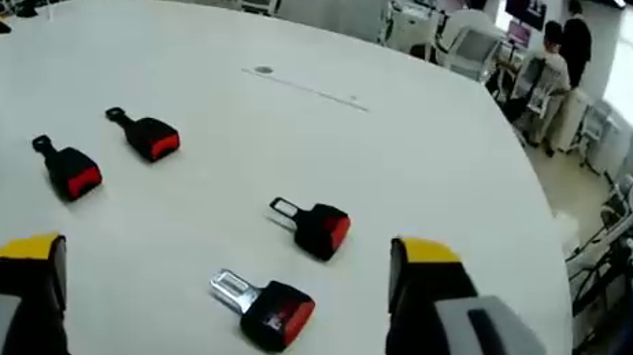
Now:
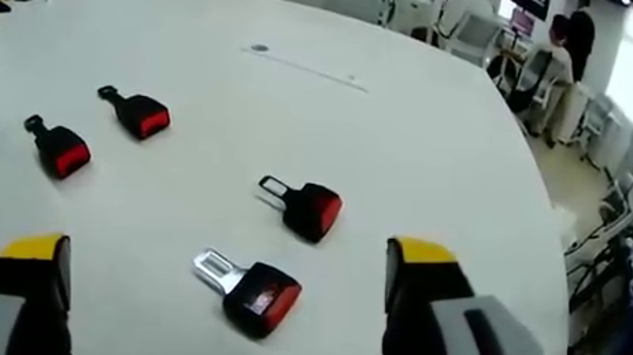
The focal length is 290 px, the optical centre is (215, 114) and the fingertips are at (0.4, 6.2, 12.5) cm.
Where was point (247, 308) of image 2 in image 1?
[265, 325]
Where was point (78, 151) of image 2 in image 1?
[90, 173]
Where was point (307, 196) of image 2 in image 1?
[317, 216]
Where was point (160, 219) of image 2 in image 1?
[174, 241]
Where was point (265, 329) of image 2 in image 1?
[282, 344]
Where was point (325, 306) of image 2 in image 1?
[336, 321]
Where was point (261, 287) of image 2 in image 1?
[277, 304]
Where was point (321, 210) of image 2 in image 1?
[331, 229]
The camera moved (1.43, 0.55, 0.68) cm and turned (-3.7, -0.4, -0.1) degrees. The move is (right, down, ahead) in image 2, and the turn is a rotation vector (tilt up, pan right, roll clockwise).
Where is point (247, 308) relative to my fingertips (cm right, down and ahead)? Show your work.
Match in image 1: (265, 325)
Lens distortion: too large to triangulate
Depth ≈ 17.4 cm
Right of the camera ≈ 2.3 cm
Down from the camera ≈ 14.0 cm
From the fingertips = (right, down, depth) - fingertips = (2.3, 14.0, 17.4) - (0.4, 6.2, 12.5) = (1.9, 7.8, 4.9) cm
Between the fingers? no
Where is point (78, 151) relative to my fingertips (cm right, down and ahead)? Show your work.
Match in image 1: (90, 173)
Lens distortion: too large to triangulate
Depth ≈ 30.5 cm
Right of the camera ≈ -15.7 cm
Down from the camera ≈ 4.2 cm
From the fingertips = (right, down, depth) - fingertips = (-15.7, 4.2, 30.5) - (0.4, 6.2, 12.5) = (-16.1, -2.0, 18.0) cm
Between the fingers? no
